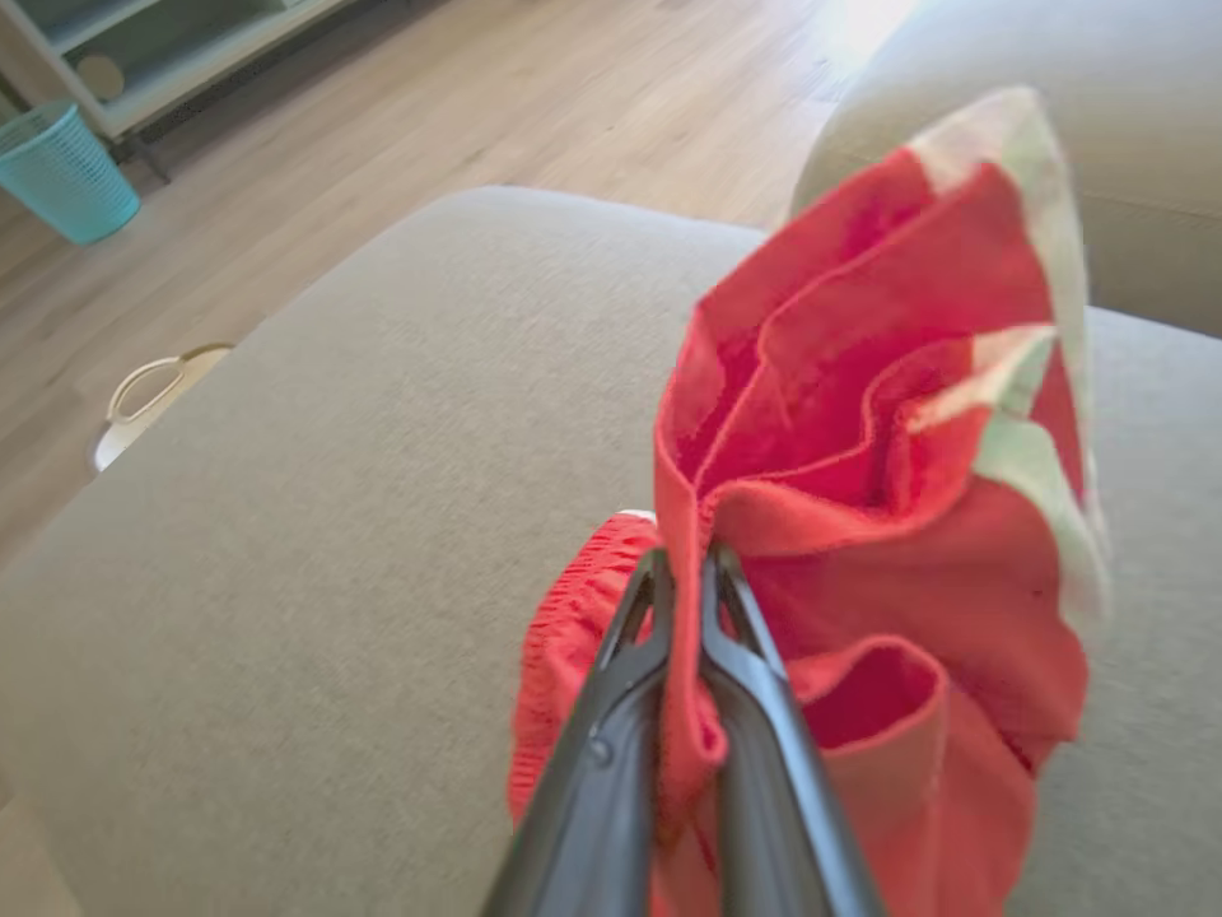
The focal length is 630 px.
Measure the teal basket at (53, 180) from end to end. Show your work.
Real size ≈ 34.1 cm
Edges: (12, 121), (95, 241)
Size in the image = √((95 − 12)² + (241 − 121)²) = 146 px
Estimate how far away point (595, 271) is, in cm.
40.8
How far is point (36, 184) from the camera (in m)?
1.34
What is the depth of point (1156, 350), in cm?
29.9
